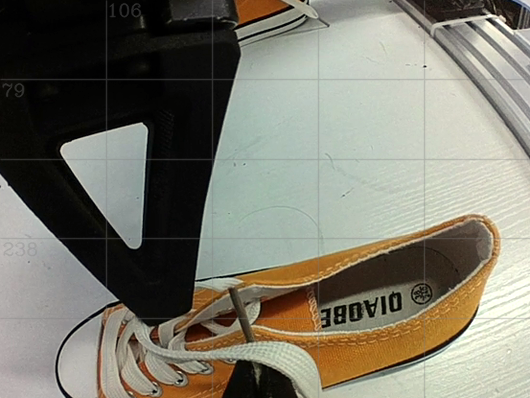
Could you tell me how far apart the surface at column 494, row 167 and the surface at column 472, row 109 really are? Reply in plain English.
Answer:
My estimate is 5.9 cm.
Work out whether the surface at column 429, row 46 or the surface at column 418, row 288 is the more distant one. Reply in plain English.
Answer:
The surface at column 429, row 46 is further away.
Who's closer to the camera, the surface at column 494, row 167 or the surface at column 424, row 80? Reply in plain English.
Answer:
Looks like the surface at column 494, row 167.
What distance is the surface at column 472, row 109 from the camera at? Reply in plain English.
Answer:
Approximately 22.2 cm.
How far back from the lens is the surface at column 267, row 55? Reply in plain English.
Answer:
Depth: 33.1 cm.
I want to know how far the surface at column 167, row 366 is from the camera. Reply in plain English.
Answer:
Estimated at 12.9 cm.
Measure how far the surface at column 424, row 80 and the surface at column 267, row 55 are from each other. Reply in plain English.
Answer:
Best guess: 16.7 cm.
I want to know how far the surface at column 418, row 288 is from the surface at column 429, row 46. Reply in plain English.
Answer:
Looks like 25.0 cm.
